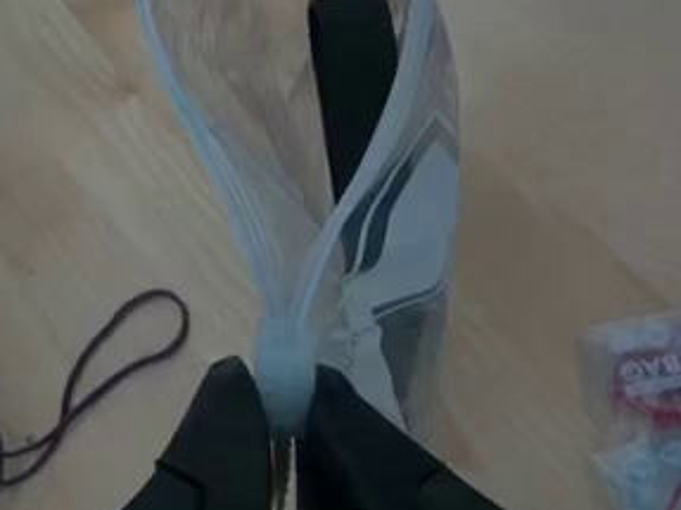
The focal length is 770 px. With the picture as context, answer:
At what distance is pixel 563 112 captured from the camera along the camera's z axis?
0.957ft

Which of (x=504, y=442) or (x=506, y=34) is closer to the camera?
(x=504, y=442)

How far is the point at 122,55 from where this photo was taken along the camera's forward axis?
1.075 ft

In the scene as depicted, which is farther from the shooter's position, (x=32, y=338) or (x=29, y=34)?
(x=29, y=34)

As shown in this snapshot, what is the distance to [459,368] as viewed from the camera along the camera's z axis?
0.26 metres

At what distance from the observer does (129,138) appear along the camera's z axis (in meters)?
0.31

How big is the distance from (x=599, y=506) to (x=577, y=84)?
145 mm

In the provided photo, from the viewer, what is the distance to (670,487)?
0.24m

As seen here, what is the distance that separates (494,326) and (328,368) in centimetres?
17.3

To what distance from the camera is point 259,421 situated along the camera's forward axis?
0.08 meters

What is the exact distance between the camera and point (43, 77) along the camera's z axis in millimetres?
328

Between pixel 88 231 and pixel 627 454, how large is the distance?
0.667 feet

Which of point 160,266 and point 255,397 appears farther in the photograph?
point 160,266

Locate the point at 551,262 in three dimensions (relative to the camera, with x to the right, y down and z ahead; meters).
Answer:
(0.068, 0.003, 0.273)

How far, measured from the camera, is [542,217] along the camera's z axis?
0.914ft

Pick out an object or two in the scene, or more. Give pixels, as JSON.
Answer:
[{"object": "clear zip bag", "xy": [345, 200]}]

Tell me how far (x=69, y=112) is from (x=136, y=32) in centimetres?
4.7

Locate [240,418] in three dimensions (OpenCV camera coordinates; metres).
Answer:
(-0.011, 0.018, 0.083)
